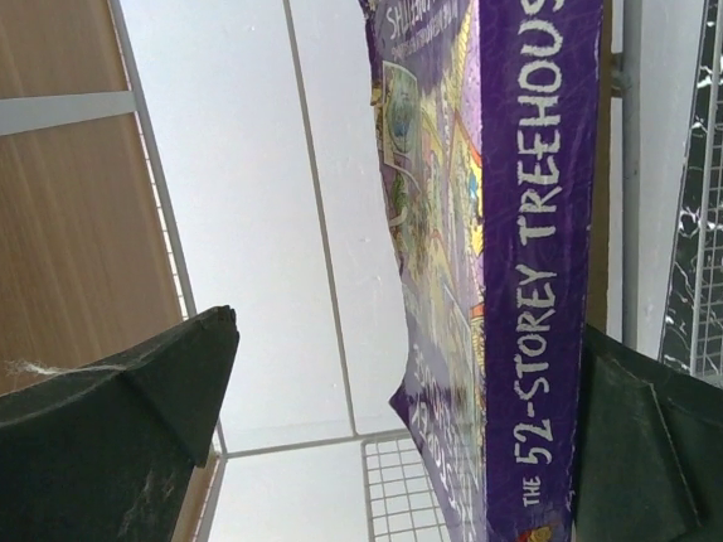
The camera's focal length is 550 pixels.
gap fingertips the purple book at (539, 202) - 80 mm.
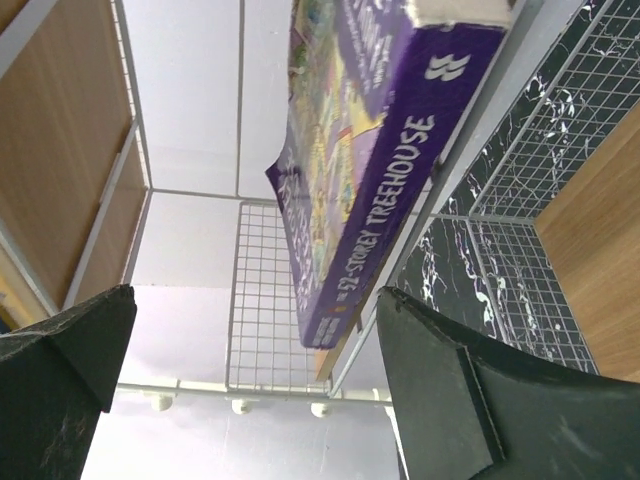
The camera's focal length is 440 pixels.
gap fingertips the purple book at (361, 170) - 56 mm.
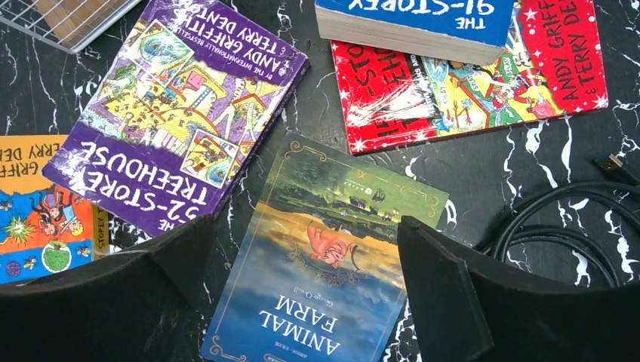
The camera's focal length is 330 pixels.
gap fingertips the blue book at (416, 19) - 166 mm.
